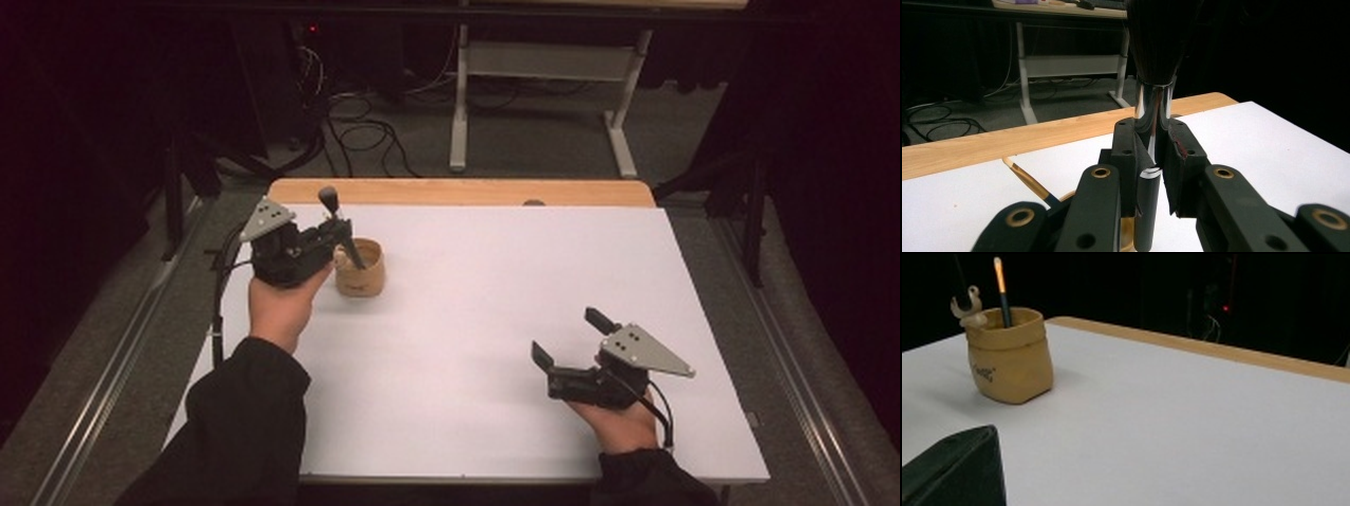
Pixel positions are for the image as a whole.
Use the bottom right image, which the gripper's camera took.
Operator: Quick check: width of the pot at (1010, 353)? Roughly is fine.
Robot: About 8 cm.
